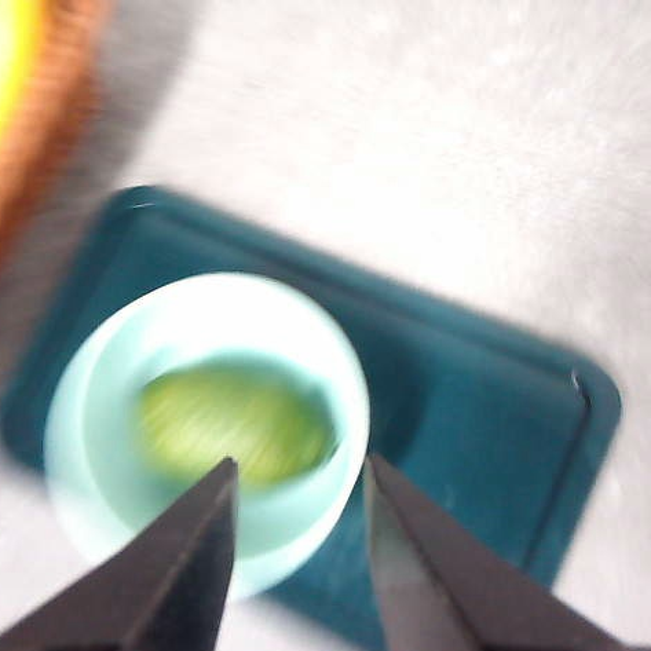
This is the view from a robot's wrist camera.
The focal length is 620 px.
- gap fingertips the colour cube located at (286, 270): No colour cube visible.
- the avocado located at (236, 423) side relative to gripper (left/right): Left.
- bowl (x, y): (79, 461)
- tray (x, y): (494, 414)
